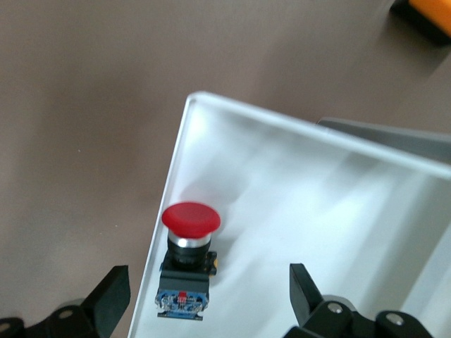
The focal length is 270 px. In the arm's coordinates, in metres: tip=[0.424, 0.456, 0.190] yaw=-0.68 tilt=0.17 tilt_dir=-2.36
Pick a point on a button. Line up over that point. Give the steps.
Button: pixel (189, 243)
Going straight down, the gripper lands at: (212, 240)
Offset right in the image ≈ -0.016 m
Offset up in the image ≈ 0.002 m
Image right, in the arm's axes = (cos(yaw), sin(yaw)) = (cos(-0.68), sin(-0.68)) = (0.778, -0.629)
Image up, in the arm's axes = (-sin(yaw), cos(yaw)) = (0.629, 0.778)
Move = offset right × image right + offset up × image up = -0.016 × (0.778, -0.629) + 0.002 × (0.629, 0.778) = (-0.011, 0.012) m
New position = tip + move = (0.424, 0.456) + (-0.011, 0.012) = (0.413, 0.468) m
Distance to move = √((-0.011)² + 0.012²) = 0.016 m
Already lined up (within 0.02 m)? 0.016 < 0.02, so yes
